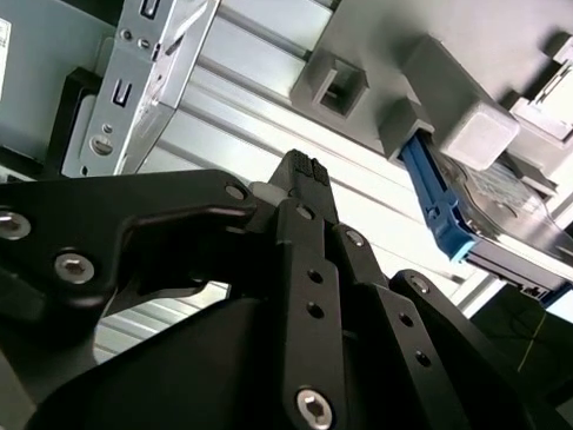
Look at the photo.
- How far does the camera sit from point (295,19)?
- 0.327 m or so.
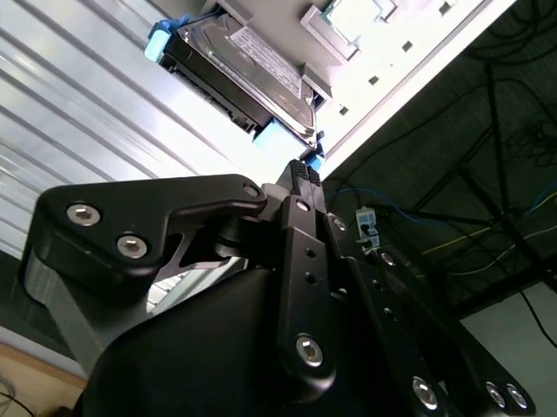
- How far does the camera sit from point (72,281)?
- 0.071 m or so.
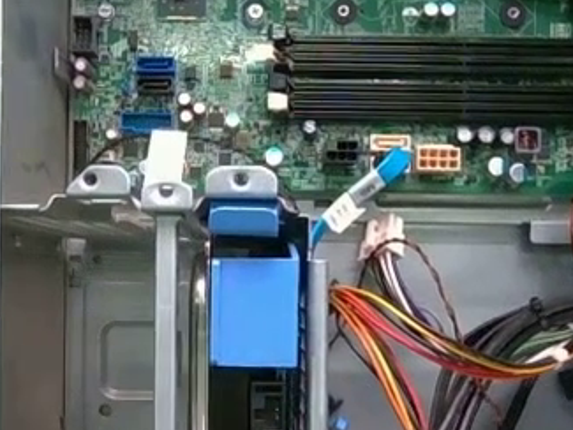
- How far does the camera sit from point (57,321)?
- 0.296 m or so.
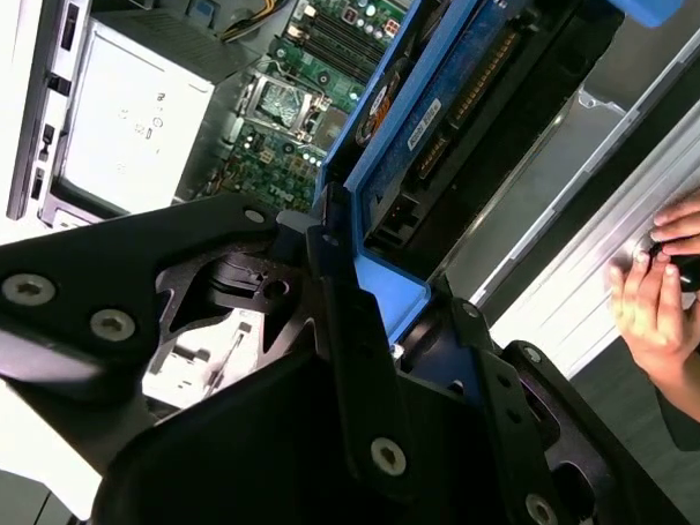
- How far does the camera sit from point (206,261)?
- 0.094 m or so.
